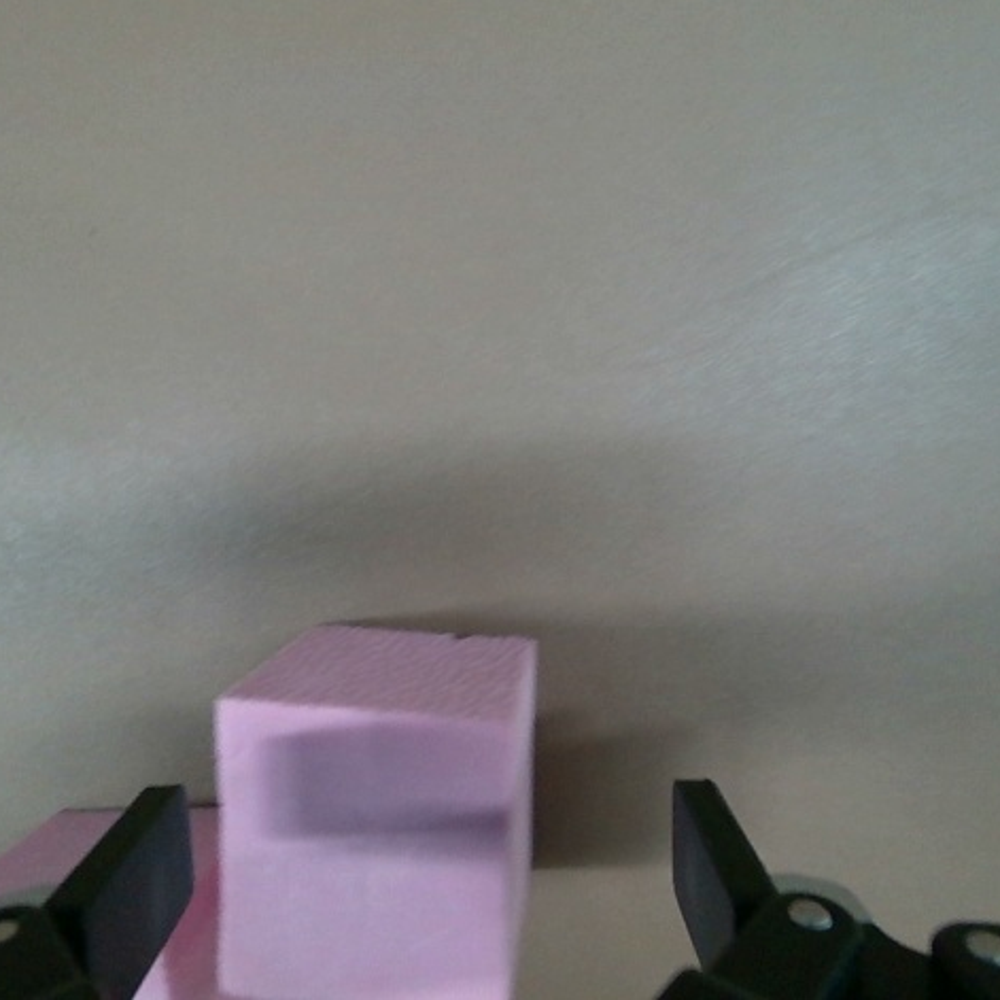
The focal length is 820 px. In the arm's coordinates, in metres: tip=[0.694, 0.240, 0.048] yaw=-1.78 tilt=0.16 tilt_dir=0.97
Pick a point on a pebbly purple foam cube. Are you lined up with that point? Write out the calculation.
Pebbly purple foam cube: at (376, 746)
Spot straight below the gripper: (432, 792)
Gap right in the image ≈ -0.010 m
Gap up in the image ≈ 0.011 m
Image right, in the arm's axes = (cos(yaw), sin(yaw)) = (cos(-1.78), sin(-1.78)) = (-0.208, -0.978)
Image up, in the arm's axes = (-sin(yaw), cos(yaw)) = (0.978, -0.208)
Move = gap right * image right + gap up * image up = -0.010 * (-0.208, -0.978) + 0.011 * (0.978, -0.208) = (0.013, 0.007) m
Goal = tip + move = (0.694, 0.240) + (0.013, 0.007) = (0.707, 0.247) m
Distance to move = sqrt(0.013^2 + 0.007^2) = 0.015 m
Lined up (within 0.02 m)? 0.015 < 0.02, so yes
